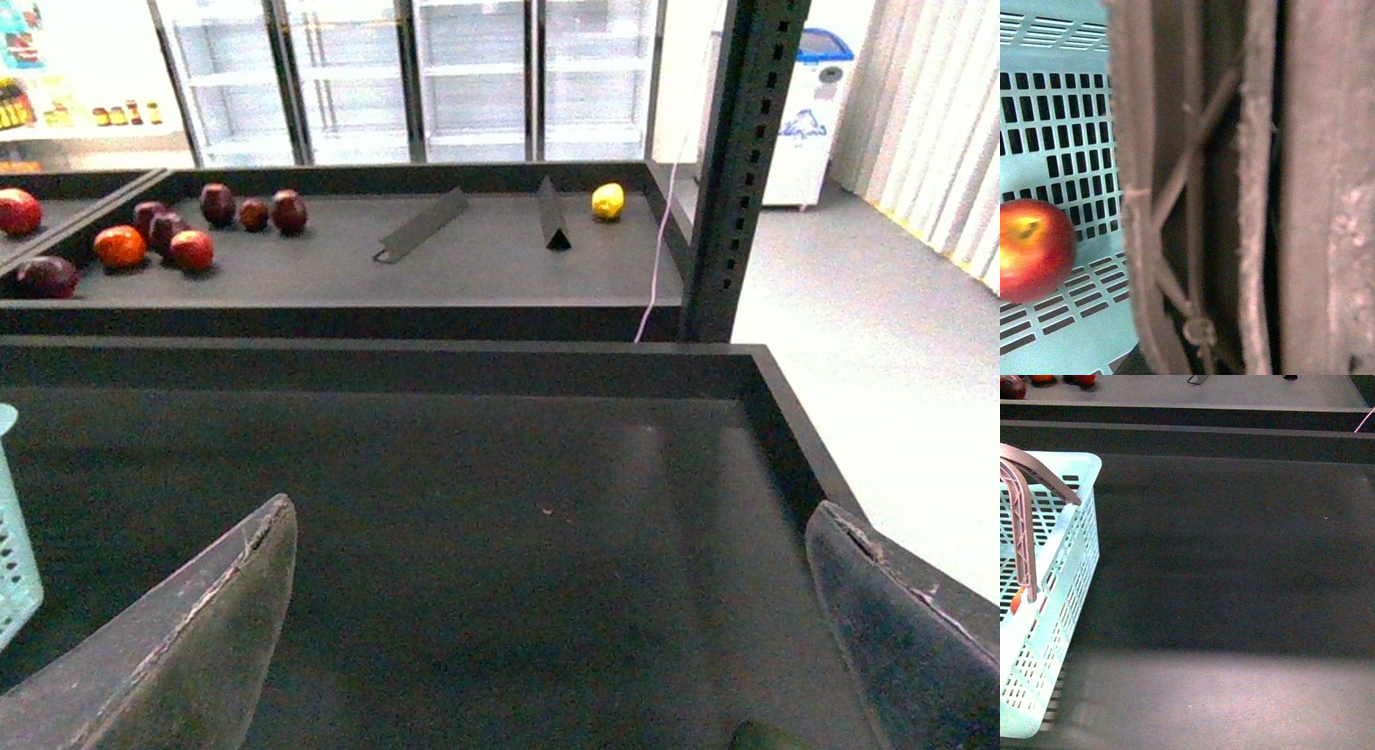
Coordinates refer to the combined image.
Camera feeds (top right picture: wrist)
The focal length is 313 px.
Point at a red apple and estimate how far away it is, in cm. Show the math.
Location: (1023, 248)
Opposite edges: (1016, 200), (1028, 302)
Size in pixels = √((1028 − 1016)² + (302 − 200)²) = 103 px
Real size ≈ 8.1 cm
Distance from the camera = focal length × real size ÷ size in pixels = 313 × 8.1 ÷ 103 = 24.6 cm
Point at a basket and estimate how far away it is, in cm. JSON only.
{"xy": [1037, 94], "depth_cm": 26.7}
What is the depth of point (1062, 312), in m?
0.246
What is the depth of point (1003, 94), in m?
0.254
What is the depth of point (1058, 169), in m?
0.293
